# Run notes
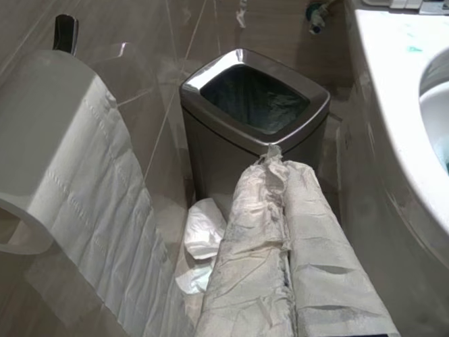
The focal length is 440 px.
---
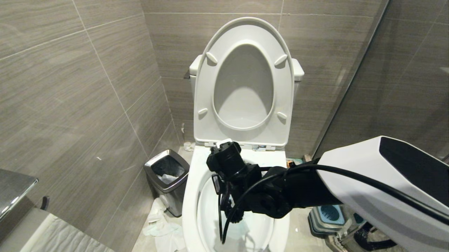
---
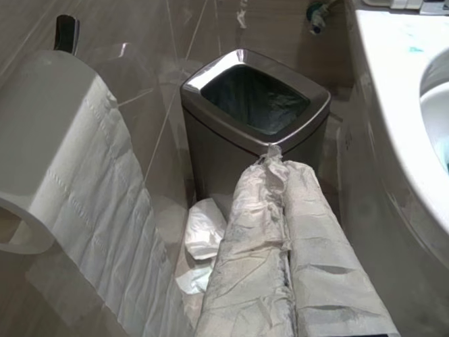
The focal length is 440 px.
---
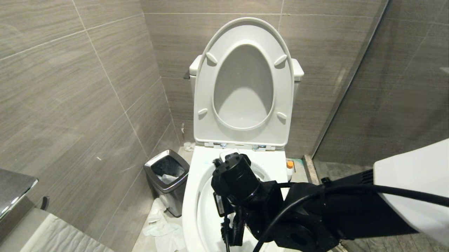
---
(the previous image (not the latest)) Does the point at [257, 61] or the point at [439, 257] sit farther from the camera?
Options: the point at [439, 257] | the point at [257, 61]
the point at [257, 61]
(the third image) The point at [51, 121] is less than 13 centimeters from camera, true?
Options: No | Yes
No
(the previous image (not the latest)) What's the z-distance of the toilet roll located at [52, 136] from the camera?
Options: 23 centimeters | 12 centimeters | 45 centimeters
23 centimeters
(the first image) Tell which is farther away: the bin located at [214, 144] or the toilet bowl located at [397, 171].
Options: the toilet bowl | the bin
the bin
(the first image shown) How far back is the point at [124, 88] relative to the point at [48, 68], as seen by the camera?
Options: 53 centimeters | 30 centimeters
30 centimeters
